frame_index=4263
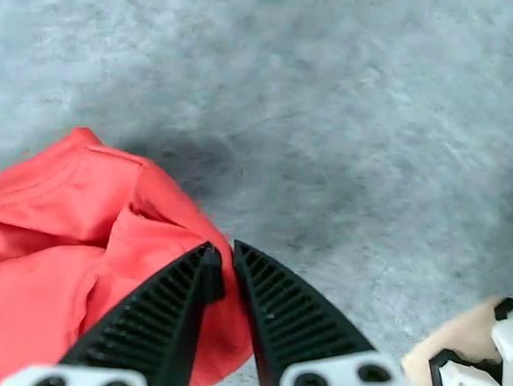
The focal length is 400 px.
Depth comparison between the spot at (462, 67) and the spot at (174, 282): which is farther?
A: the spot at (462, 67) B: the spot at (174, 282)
A
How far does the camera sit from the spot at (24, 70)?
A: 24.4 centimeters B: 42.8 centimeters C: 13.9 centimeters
A
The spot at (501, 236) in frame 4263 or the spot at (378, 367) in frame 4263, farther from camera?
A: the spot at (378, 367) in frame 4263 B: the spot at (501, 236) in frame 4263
B
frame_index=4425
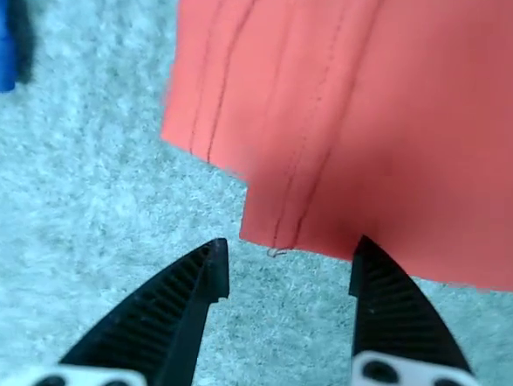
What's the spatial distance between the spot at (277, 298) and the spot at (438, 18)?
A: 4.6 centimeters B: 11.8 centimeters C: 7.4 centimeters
B
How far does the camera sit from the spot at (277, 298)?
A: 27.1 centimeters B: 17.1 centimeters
B
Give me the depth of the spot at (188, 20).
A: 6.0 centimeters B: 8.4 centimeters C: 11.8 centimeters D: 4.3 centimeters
C
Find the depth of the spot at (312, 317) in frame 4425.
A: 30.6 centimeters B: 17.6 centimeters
B
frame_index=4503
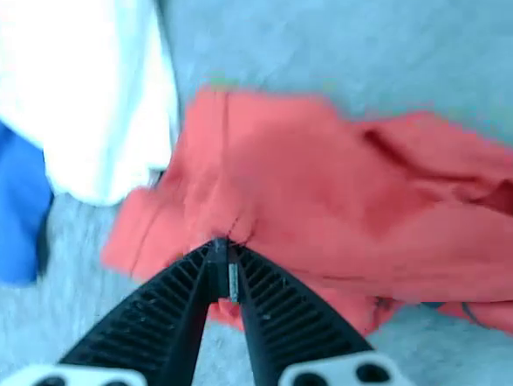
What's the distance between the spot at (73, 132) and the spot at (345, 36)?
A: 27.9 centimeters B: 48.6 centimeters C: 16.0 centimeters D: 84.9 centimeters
C
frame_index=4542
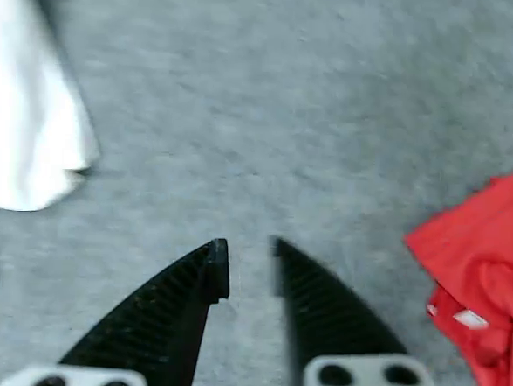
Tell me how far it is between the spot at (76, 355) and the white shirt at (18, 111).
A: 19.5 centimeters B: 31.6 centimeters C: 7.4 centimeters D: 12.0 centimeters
A
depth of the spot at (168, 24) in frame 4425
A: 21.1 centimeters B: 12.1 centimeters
B
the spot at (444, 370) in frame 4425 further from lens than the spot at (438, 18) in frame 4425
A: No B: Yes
A
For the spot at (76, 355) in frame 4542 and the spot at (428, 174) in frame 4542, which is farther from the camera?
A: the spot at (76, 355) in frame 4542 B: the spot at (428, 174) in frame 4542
B
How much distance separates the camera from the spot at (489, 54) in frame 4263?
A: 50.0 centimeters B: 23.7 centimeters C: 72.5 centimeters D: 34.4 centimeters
B
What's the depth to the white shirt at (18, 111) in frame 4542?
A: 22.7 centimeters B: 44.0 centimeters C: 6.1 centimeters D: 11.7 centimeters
A
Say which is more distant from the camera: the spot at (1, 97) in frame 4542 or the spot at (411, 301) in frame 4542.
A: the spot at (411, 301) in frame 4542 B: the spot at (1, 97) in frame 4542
A
